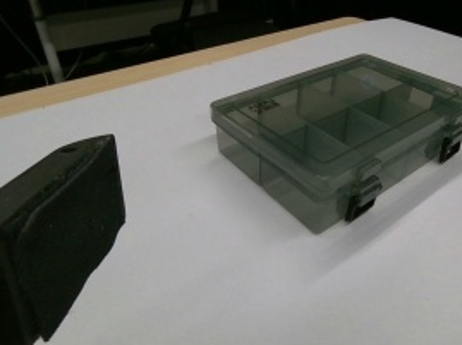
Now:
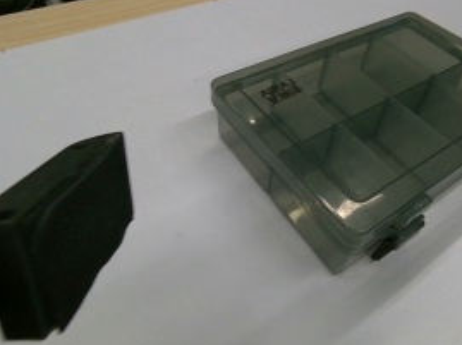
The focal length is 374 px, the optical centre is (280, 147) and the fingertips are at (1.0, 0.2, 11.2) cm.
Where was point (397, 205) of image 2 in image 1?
[353, 162]
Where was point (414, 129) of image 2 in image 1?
[368, 125]
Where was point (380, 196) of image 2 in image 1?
[340, 158]
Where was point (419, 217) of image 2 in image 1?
[374, 176]
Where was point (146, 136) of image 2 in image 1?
[159, 155]
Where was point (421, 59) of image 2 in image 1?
[373, 83]
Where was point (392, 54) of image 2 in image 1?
[351, 81]
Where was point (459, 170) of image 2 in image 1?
[401, 144]
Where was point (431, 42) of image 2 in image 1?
[383, 74]
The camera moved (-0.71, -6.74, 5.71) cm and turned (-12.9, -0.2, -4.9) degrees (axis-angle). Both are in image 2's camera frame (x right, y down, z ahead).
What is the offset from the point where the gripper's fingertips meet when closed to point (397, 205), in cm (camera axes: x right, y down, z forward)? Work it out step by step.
Same point in image 1: (353, 162)
Lens distortion: small
Corrected for the turn = (353, 162) rotated by (12.9, 0.2, 4.9) degrees = (358, 83)
Shift in y = 83 - 205 = -122 px
Pixels from centre = 83 - 147 = -64 px
Depth = (focal length * move down - pixels from centre * move ahead) / shift = (374 * (-6.74) - (-64) * 5.71) / (-122) = (-2520.76 - (-365.44)) / (-122) = -2155.32 / (-122) = 17.7 cm
Right of the camera = (x - centre x) * depth / focal length = (397 - 280) * 17.7 / 374 = 5.5 cm
Down from the camera = (y - centre y) * depth / focal length = (205 - 147) * 17.7 / 374 = 2.7 cm
From the fingertips = (right, down, depth) - fingertips = (5.5, 2.7, 17.7) - (1.0, 0.2, 11.2) = (4.5, 2.5, 6.5) cm
Would closing now pinch that exact spot? no
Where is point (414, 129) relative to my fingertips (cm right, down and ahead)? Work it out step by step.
Same point in image 1: (368, 125)
Lens distortion: small
Corrected for the turn = (368, 125) rotated by (12.9, 0.2, 4.9) degrees = (378, 46)
Shift in y = 46 - 129 = -83 px
Pixels from centre = 46 - 147 = -101 px
Depth = (focal length * move down - pixels from centre * move ahead) / shift = (374 * (-6.74) - (-101) * 5.71) / (-83) = (-2520.76 - (-576.71)) / (-83) = -1944.05 / (-83) = 23.4 cm
Right of the camera = (x - centre x) * depth / focal length = (414 - 280) * 23.4 / 374 = 8.4 cm
Down from the camera = (y - centre y) * depth / focal length = (129 - 147) * 23.4 / 374 = -1.1 cm
From the fingertips = (right, down, depth) - fingertips = (8.4, -1.1, 23.4) - (1.0, 0.2, 11.2) = (7.4, -1.3, 12.2) cm
Would closing now pinch that exact spot? no
